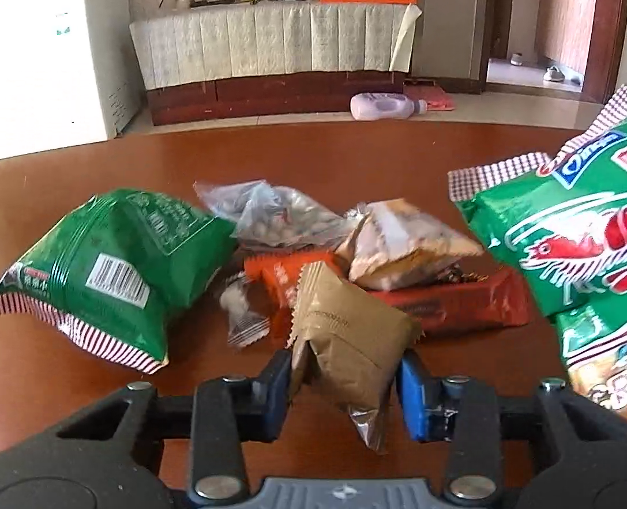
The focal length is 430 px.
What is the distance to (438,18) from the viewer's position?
1.970 metres

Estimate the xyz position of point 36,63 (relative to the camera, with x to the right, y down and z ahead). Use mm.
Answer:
(-1200, -802, 1407)

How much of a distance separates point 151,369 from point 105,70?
6.031 ft

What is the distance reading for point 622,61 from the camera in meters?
2.083

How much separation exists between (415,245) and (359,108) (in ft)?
5.553

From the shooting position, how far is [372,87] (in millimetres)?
1847

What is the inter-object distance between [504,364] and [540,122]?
2101 mm

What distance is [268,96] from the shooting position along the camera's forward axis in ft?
6.099

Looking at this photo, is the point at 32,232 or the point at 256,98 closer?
the point at 32,232

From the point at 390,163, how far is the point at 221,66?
161.7cm

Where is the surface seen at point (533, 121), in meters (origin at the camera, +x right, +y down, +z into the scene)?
(1.092, -0.677, 1.879)

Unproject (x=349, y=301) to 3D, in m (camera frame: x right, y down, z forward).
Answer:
(0.012, 0.015, 0.142)

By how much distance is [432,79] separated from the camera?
7.174ft

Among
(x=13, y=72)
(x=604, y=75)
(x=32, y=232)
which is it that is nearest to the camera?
(x=32, y=232)

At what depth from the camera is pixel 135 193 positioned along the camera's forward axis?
22.8cm

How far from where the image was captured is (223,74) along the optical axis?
5.810ft

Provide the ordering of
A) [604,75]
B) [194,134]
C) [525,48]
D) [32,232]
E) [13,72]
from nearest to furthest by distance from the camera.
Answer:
[32,232] → [194,134] → [13,72] → [604,75] → [525,48]

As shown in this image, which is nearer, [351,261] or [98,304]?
[98,304]

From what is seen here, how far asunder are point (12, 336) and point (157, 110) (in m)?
1.865

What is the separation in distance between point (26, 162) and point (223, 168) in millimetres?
308

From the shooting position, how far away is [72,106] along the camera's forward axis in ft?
5.101

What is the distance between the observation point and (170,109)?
1859mm

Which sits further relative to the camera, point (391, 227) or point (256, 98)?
point (256, 98)
